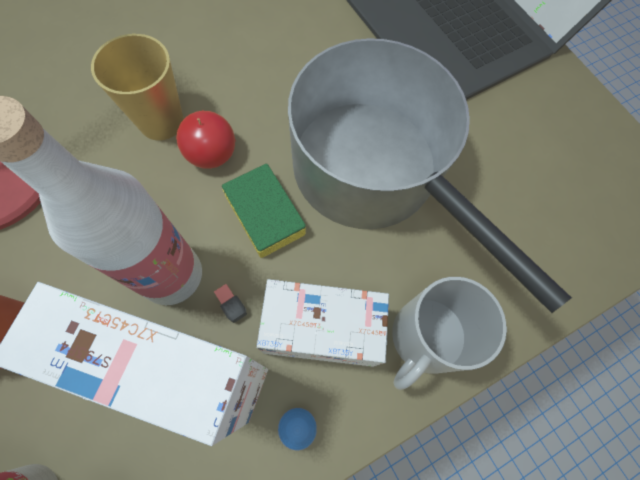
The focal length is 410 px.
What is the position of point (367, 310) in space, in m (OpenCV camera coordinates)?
(0.048, 0.071, 0.413)

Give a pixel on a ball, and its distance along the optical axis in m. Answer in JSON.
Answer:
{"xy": [297, 429], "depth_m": 0.405}

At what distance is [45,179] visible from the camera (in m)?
0.243

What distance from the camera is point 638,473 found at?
111.2 cm

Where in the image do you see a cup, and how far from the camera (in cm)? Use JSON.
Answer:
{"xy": [137, 72], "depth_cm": 52.1}

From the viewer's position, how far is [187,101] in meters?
0.580

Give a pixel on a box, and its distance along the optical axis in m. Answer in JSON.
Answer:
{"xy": [324, 323], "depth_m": 0.407}

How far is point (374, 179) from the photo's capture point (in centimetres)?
54.5

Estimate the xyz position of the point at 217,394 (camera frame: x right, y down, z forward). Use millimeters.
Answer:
(-67, 101, 268)

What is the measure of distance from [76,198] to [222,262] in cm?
24.2

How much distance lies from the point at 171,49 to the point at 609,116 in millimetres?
655

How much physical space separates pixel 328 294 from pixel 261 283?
111 mm

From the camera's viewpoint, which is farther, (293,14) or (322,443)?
(293,14)

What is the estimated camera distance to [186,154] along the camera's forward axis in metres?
0.501

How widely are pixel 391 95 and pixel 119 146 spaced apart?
0.374 meters

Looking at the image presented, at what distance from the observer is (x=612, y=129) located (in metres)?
0.594

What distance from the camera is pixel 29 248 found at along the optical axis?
0.497 m

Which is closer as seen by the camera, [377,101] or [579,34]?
[377,101]

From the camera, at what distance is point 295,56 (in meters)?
0.616

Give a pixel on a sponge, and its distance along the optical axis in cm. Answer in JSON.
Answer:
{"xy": [264, 210], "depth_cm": 49.4}

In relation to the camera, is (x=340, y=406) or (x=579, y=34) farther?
(x=579, y=34)
